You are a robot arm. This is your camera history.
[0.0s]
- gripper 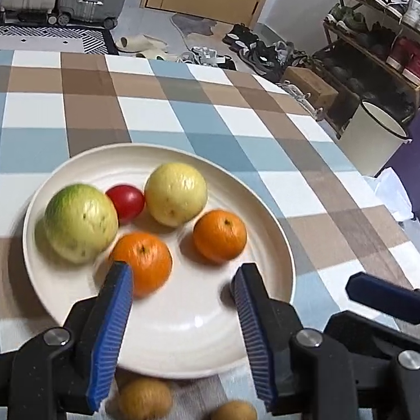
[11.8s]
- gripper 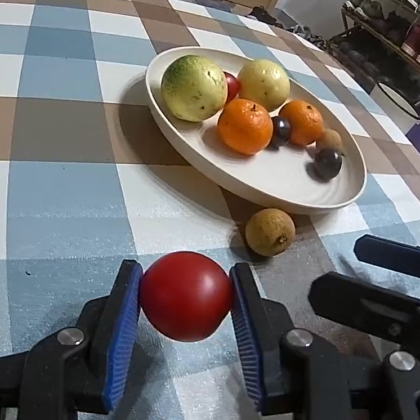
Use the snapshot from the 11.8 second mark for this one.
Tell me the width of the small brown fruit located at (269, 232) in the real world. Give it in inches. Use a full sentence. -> Edge to edge, the small brown fruit located at (269, 232) spans 1.1 in.
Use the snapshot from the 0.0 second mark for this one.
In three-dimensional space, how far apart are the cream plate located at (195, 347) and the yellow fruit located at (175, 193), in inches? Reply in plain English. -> Straight-line distance, the cream plate located at (195, 347) to the yellow fruit located at (175, 193): 4.2 in.
